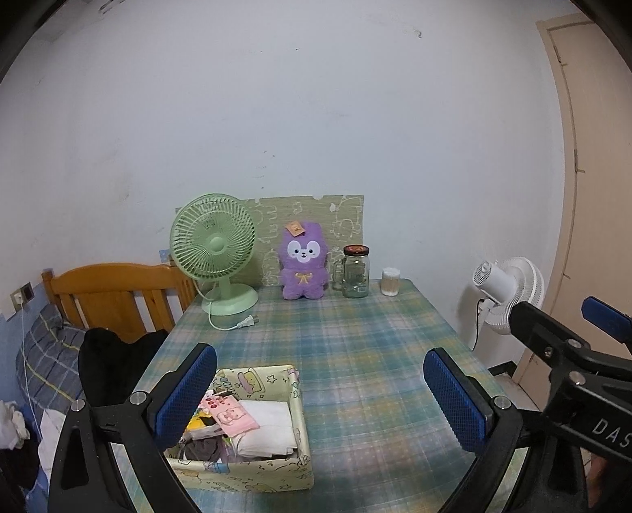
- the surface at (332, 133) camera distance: 67.6 centimetres
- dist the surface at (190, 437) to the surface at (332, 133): 77.3 centimetres
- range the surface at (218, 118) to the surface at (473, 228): 94.2 centimetres
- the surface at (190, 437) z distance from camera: 22.5 centimetres
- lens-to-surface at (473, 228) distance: 79.8 centimetres
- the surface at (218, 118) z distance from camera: 62.8 centimetres
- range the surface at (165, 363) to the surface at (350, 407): 39.6 centimetres
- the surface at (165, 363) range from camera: 43.6 centimetres
